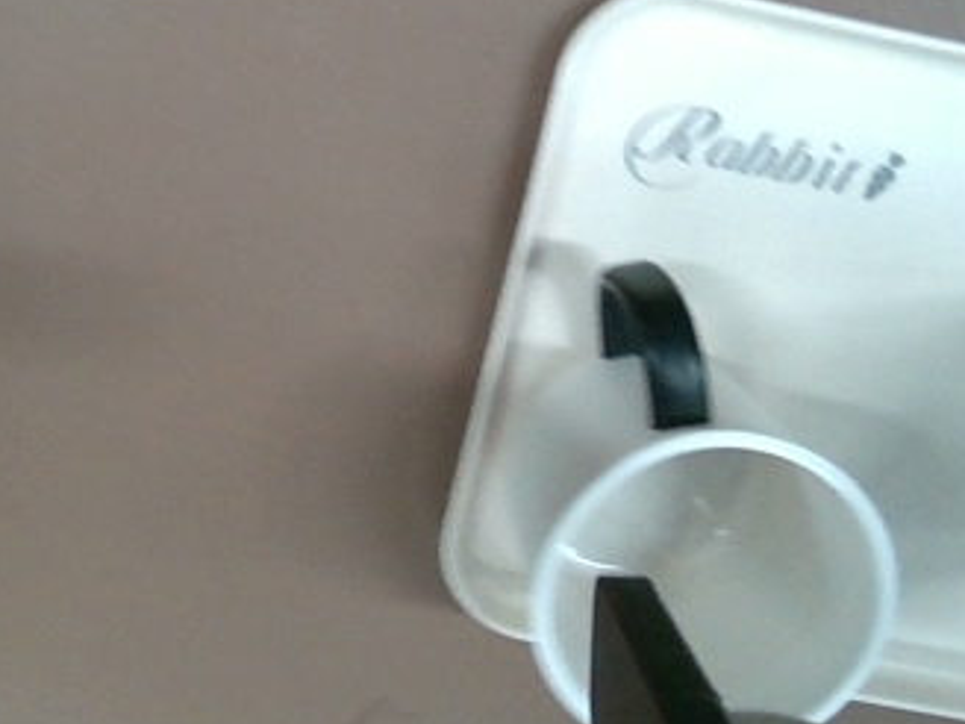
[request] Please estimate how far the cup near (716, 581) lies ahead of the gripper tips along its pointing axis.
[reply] 8.1 in
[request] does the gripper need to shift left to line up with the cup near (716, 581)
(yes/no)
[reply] no
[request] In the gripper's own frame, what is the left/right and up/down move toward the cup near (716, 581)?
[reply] 5.5 in right, then 3.2 in down
